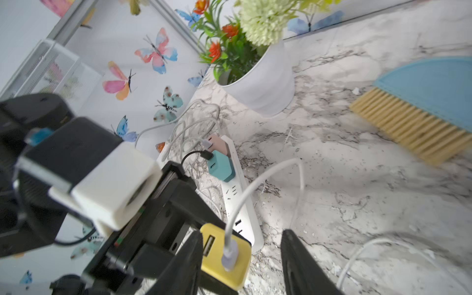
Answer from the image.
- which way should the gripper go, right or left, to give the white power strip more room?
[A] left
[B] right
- A
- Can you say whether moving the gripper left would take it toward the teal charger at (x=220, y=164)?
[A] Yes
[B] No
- A
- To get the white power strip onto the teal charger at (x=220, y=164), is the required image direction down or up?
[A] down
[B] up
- B
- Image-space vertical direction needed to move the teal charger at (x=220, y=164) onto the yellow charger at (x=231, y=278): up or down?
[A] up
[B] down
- B
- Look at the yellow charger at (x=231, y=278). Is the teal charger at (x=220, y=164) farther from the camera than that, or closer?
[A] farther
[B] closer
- A
